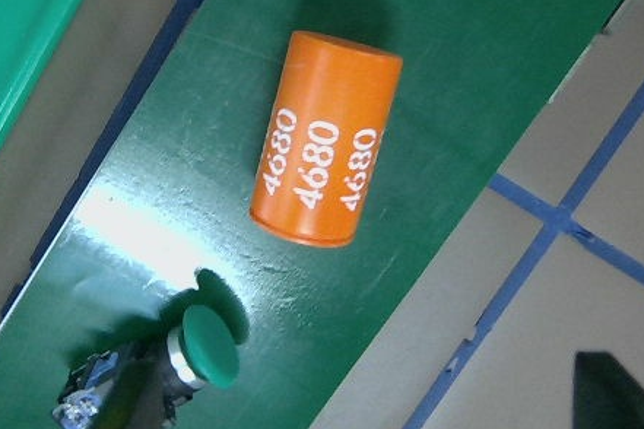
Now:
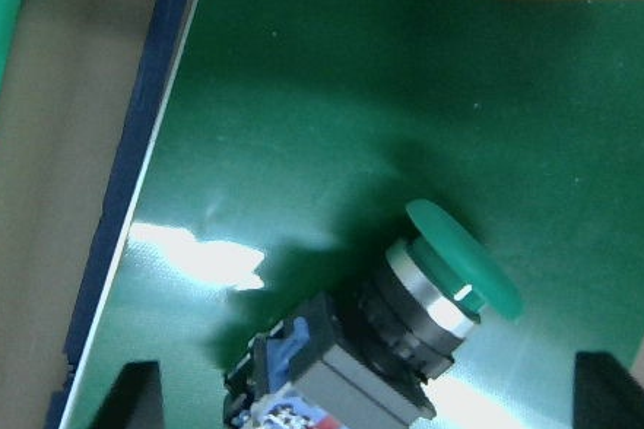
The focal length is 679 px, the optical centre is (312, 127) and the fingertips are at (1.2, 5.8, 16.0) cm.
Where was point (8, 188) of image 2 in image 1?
[22, 145]
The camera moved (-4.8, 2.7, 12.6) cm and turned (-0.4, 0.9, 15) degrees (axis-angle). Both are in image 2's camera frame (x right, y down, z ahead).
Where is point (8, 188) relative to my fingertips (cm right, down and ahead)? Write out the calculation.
In image 1: (22, 145)
Lens distortion: small
Corrected for the turn = (22, 145) rotated by (0.4, -0.9, -15) degrees = (24, 217)
Shift in y = 217 − 188 = 29 px
Pixels from centre = 217 − 127 = 90 px
Depth = (focal length × move down − pixels from centre × move ahead) / shift = (679 × 2.7 − 90 × 12.6) / 29 = (1833.3 − 1134) / 29 = 699.3 / 29 = 24.1 cm
Right of the camera = (x − centre x) × depth / focal length = (8 − 312) × 24.1 / 679 = -10.8 cm
Down from the camera = (y − centre y) × depth / focal length = (188 − 127) × 24.1 / 679 = 2.2 cm
From the fingertips = (right, down, depth) − fingertips = (-10.8, 2.2, 24.1) − (1.2, 5.8, 16.0) = (-12.0, -3.6, 8.1) cm
If I closed now, would that point be between the fingertips? no
